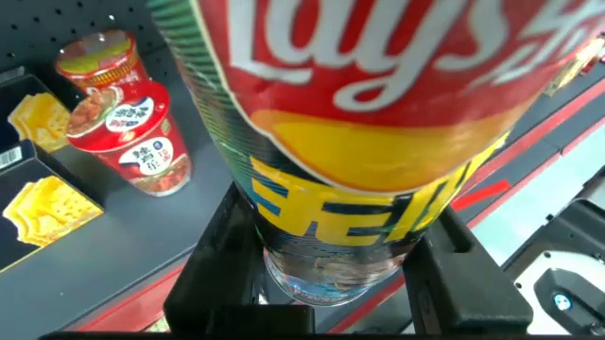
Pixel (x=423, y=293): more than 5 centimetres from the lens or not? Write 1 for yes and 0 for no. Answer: 1
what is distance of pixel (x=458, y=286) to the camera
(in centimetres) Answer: Close to 6.9 centimetres.
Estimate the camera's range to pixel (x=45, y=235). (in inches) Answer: I'd say 12.0 inches.
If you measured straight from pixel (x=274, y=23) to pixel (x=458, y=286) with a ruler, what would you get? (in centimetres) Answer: Roughly 6.7 centimetres in a straight line.
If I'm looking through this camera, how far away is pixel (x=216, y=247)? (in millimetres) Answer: 81 millimetres.
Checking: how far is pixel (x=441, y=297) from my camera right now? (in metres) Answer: 0.071 metres.
